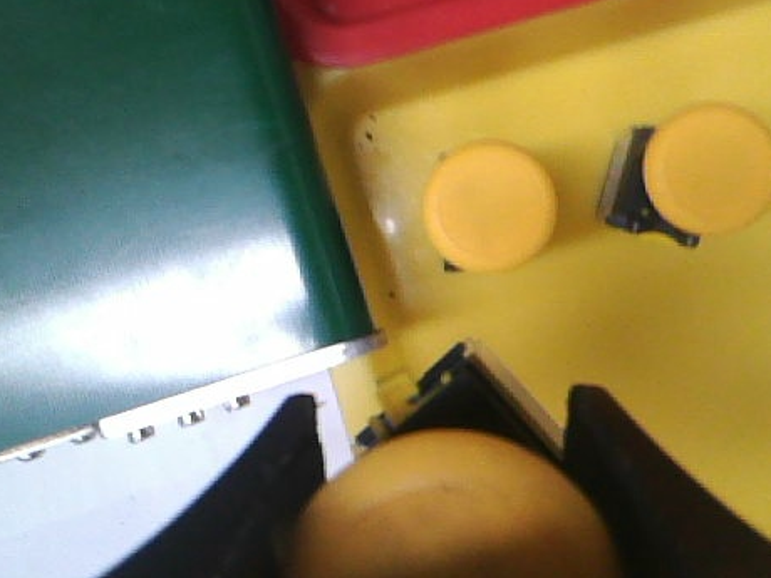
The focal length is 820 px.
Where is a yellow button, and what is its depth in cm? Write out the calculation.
Pixel: (488, 198)
Opposite edges: (423, 206), (555, 206)
Size in the image = 555 - 423 = 132 px
Real size ≈ 3.6 cm
Depth = focal length × real size / size in the image = 820 × 3.6 / 132 = 22.4 cm
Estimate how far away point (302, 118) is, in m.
0.241
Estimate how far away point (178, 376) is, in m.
0.233
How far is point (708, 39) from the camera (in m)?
0.306
